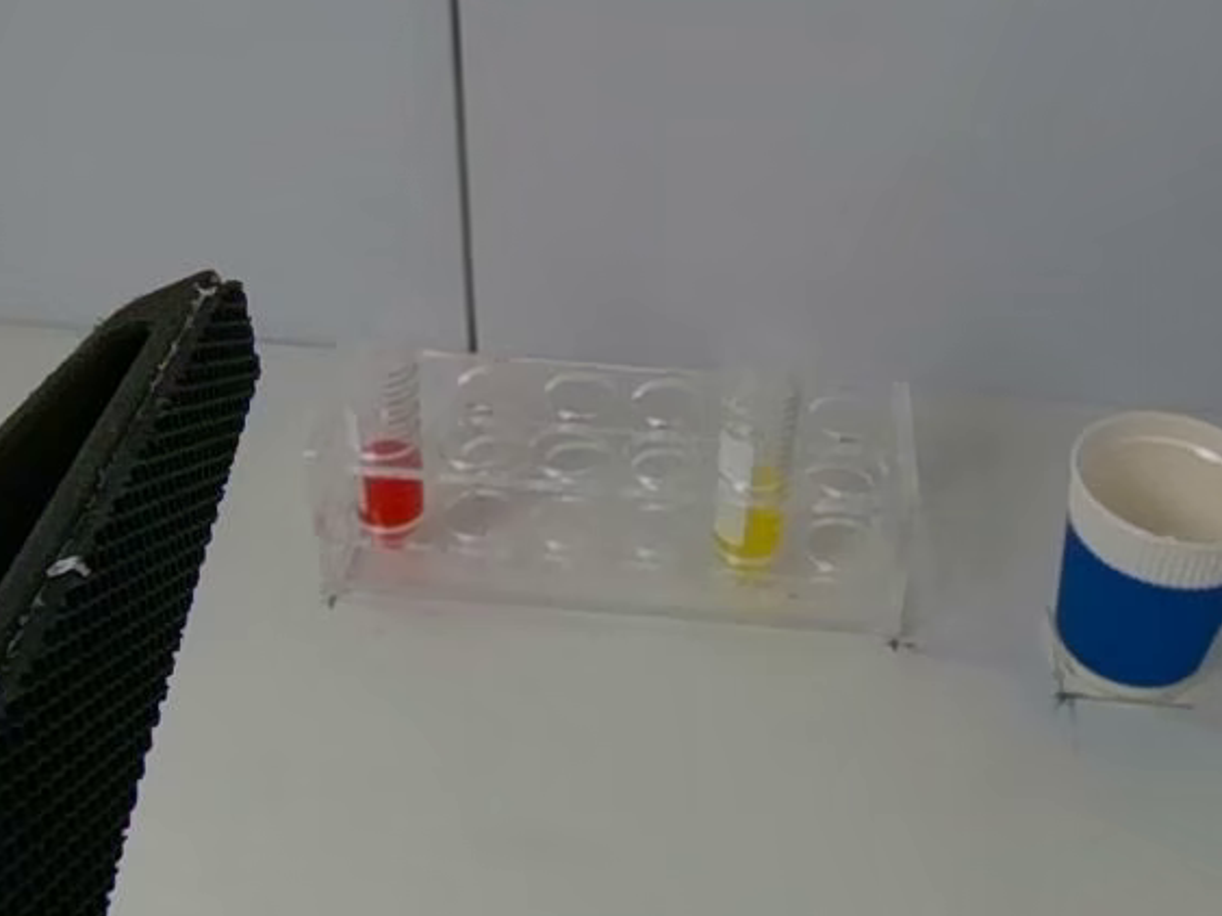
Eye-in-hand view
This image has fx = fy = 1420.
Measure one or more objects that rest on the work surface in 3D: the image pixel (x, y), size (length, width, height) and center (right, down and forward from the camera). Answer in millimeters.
1. clear plastic tube rack: [756, 498], [251, 153, 100], [9, -24, 611] mm

